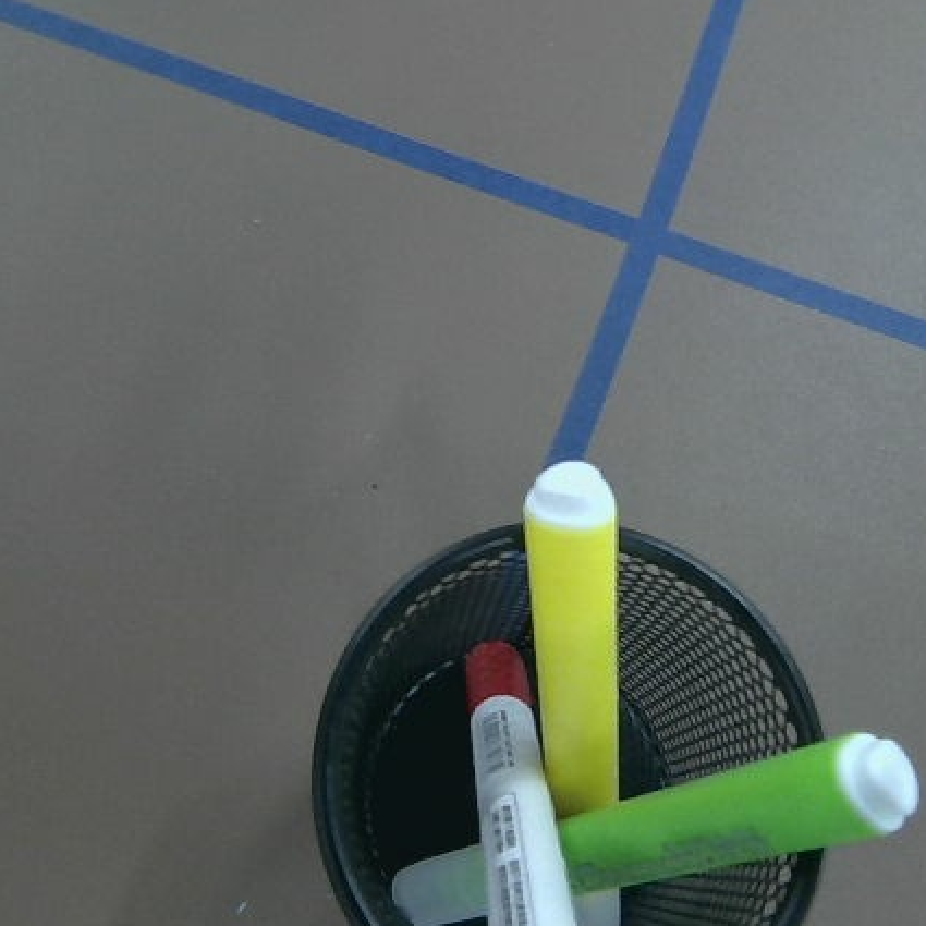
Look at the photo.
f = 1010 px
**Question:** Quick check: the yellow pen located at (569,504) wider than 3 cm? (yes/no)
**Answer:** No

**Question:** How far does the yellow pen located at (569,504) lie from the point of view of this shot?
**Answer:** ~16.9 cm

